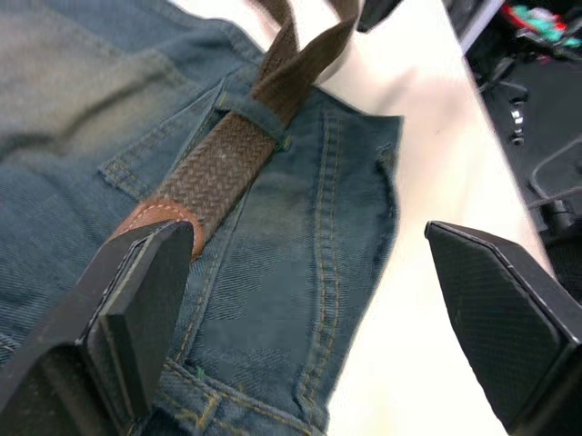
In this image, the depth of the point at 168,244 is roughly 3.1 inches.
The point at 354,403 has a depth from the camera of 6.3 inches.
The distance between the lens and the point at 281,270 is 7.2 inches.
